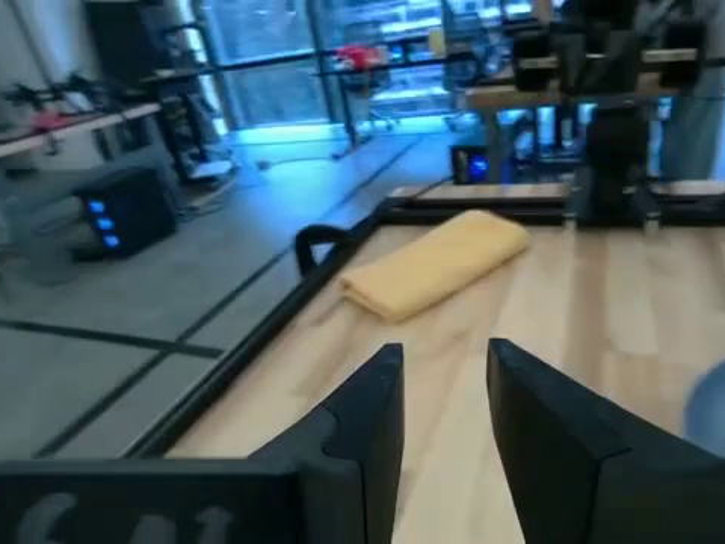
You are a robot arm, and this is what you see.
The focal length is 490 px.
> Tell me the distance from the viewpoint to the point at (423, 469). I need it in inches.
14.8
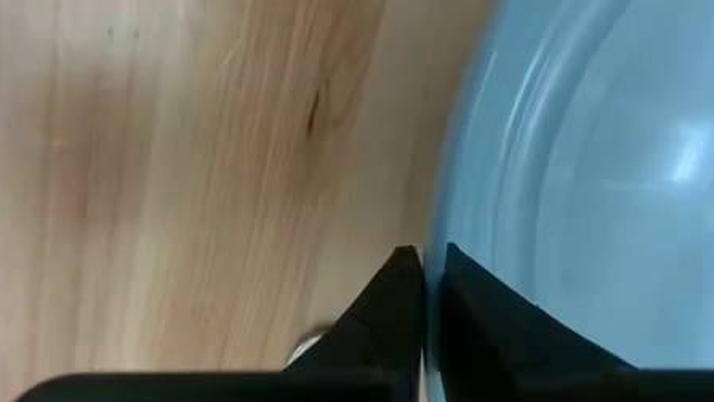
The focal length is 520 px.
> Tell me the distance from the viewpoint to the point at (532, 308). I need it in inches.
3.0
